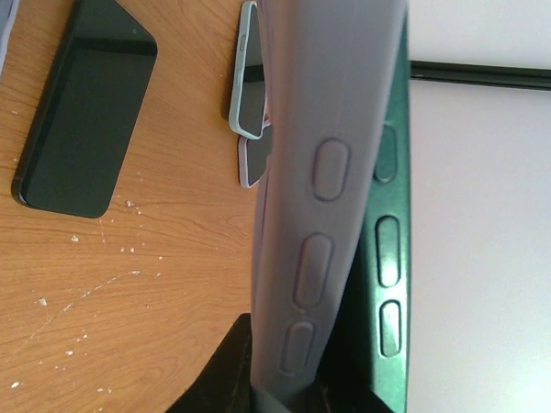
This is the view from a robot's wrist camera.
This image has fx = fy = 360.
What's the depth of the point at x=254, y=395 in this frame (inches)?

2.4 in

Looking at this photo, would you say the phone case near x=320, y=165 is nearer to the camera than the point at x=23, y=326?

yes

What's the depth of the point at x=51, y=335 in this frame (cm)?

25.7 cm

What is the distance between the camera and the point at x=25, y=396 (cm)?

24.6 cm

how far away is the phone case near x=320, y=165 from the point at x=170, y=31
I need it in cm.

31.8 cm

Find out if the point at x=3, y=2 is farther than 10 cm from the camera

yes

